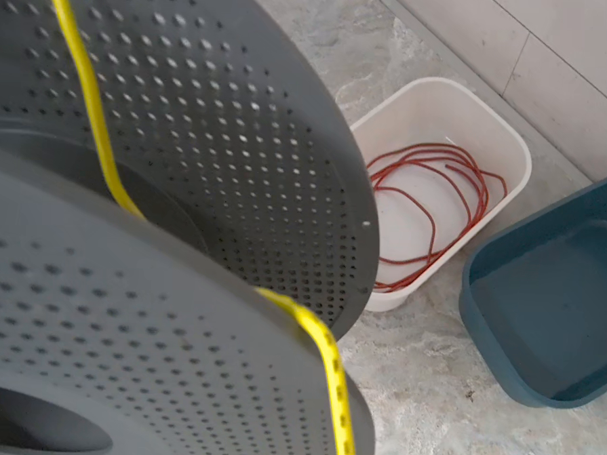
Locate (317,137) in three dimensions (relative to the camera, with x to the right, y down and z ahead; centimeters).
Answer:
(0.4, -2.0, 12.4)

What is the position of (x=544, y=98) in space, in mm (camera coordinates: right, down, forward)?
(297, -144, 558)

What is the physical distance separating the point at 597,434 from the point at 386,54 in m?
0.490

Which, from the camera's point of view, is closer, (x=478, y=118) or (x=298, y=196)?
(x=298, y=196)

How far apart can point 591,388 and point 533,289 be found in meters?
0.118

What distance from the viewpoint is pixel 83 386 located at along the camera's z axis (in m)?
0.100

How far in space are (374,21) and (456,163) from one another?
23.2cm

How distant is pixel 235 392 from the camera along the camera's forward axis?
9.4 cm

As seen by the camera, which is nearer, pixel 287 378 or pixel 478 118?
pixel 287 378

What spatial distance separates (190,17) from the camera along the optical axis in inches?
4.35

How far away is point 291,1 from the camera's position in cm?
67.9

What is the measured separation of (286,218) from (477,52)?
571mm

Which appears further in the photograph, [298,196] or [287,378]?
[298,196]

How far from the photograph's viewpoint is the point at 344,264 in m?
0.152

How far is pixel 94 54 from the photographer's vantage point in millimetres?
120

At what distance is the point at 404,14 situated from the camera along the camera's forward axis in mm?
670

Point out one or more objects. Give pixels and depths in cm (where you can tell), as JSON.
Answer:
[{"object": "thin yellow cable", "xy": [340, 414]}, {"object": "white bin", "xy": [442, 85], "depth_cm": 51.6}, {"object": "empty blue bin", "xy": [513, 371], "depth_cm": 35.9}]

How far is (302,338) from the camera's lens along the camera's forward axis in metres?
0.082
